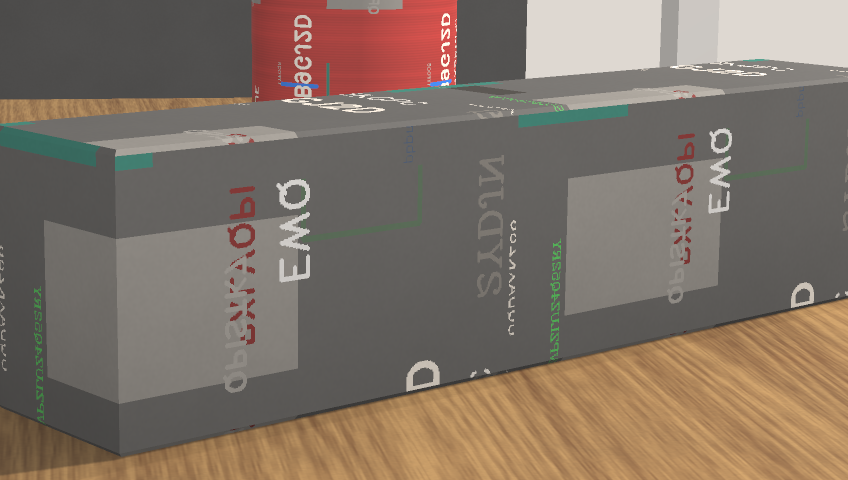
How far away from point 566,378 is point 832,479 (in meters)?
0.063

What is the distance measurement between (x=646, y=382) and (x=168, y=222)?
0.296 ft

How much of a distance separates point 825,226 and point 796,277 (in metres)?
0.012

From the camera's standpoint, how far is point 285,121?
1.007ft

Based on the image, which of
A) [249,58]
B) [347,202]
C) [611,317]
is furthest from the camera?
[249,58]

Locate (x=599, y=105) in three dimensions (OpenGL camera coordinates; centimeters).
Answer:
(3.0, 2.3, -33.7)

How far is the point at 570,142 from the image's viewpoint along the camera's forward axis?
0.334 metres

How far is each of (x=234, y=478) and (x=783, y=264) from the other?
14.3 cm

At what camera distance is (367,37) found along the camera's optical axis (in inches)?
18.00

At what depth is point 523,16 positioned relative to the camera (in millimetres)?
922

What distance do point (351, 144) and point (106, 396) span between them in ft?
0.176

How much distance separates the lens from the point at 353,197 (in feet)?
0.996

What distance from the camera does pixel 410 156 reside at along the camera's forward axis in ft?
1.018

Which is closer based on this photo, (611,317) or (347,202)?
(347,202)

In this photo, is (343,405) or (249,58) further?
(249,58)

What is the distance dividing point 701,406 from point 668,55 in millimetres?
1878

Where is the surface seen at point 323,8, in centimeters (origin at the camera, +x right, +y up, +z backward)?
(-2.3, 5.3, -45.6)

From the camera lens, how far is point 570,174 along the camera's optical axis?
0.335 meters

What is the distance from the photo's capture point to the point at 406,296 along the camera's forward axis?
314 mm

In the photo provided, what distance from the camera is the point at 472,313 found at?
0.324 metres

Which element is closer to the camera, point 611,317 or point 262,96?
point 611,317

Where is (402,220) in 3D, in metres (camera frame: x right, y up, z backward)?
(-0.003, 0.003, -0.311)

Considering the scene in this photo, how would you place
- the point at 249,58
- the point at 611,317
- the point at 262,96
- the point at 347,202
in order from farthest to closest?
the point at 249,58 > the point at 262,96 > the point at 611,317 > the point at 347,202
